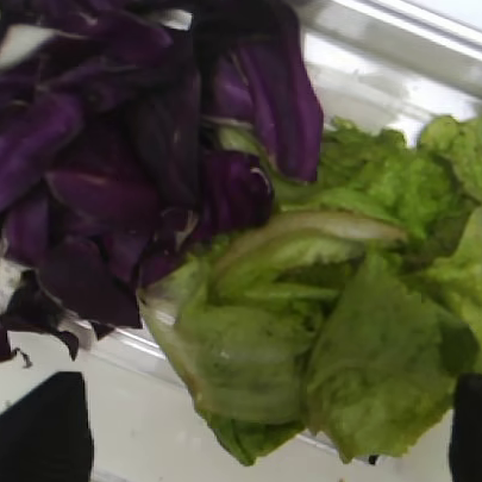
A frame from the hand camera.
the cabbage at <68, 169> distance along gripper axis = 1.7 inches.
vertical TCP jog to the cabbage at <68, 169> in wrist frame = Up by 1.6 inches.
the lettuce at <364, 336> from fingertips, gripper axes = Right by 0.9 inches, up by 0.2 inches, forward by 1.0 inches.
the cabbage at <68, 169> lateral position vs fingertips = Left by 2.0 inches.
